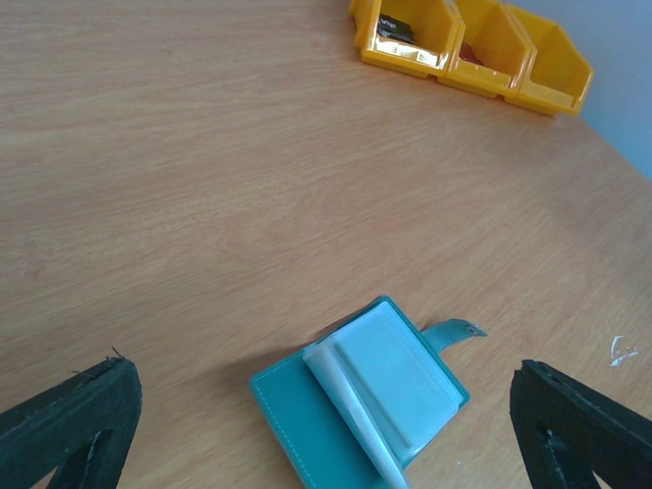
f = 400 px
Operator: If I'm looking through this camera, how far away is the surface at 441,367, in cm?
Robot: 31.1
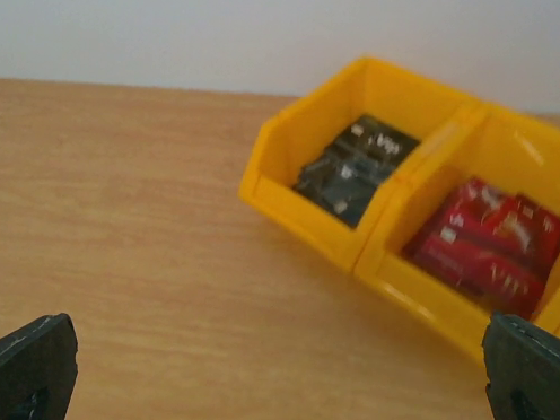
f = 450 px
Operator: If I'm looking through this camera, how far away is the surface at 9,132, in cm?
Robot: 50.0
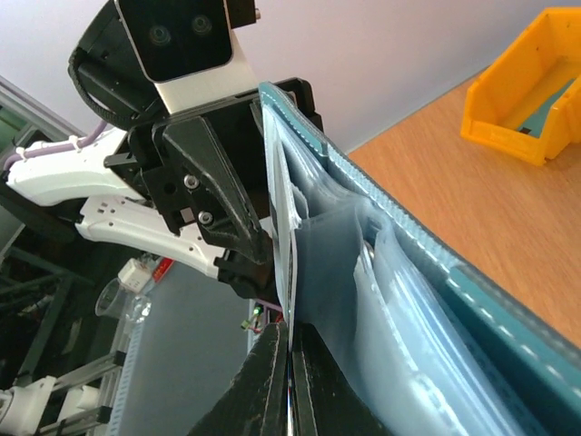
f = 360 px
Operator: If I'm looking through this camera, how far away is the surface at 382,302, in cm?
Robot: 7.1
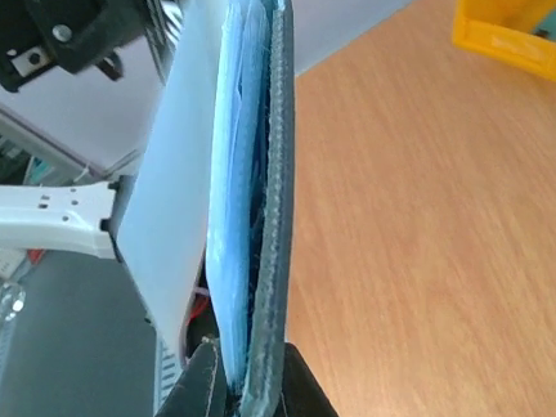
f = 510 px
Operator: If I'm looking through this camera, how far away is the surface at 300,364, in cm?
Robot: 8.1
